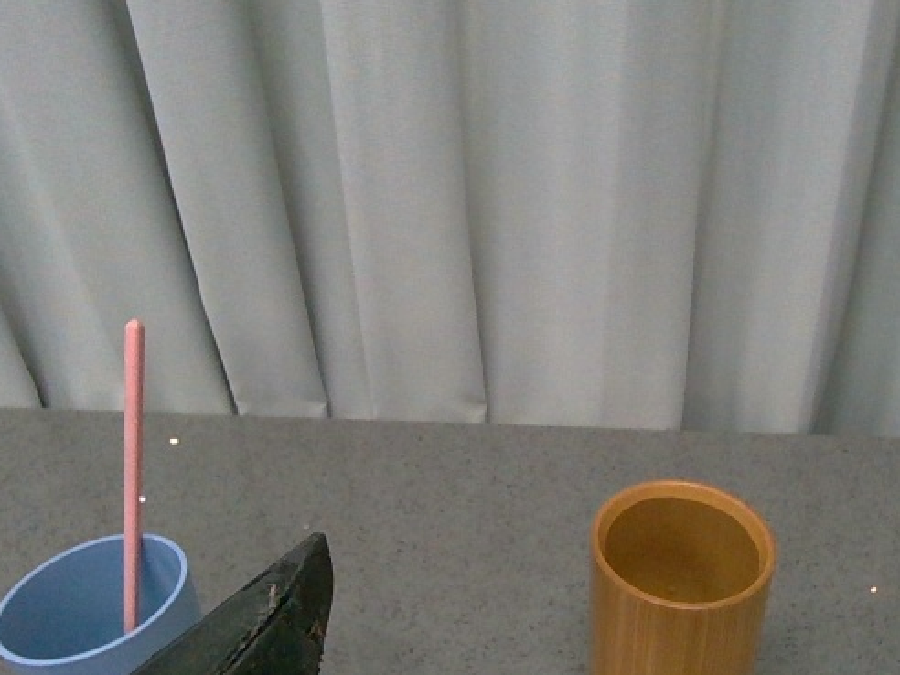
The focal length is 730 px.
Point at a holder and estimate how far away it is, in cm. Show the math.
Position in the image: (683, 657)
Edges: (590, 630), (760, 635)
Size in pixels = sqrt((760 - 590)^2 + (635 - 630)^2) = 170 px
Physical size: about 7.8 cm
Depth = focal length * physical size / size in pixels = 730 * 7.8 / 170 = 33.5 cm
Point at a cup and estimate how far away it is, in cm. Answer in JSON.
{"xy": [86, 624], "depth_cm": 35.5}
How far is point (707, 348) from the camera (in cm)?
63.0
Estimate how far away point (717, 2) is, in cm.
49.3
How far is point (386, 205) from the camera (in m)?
0.525
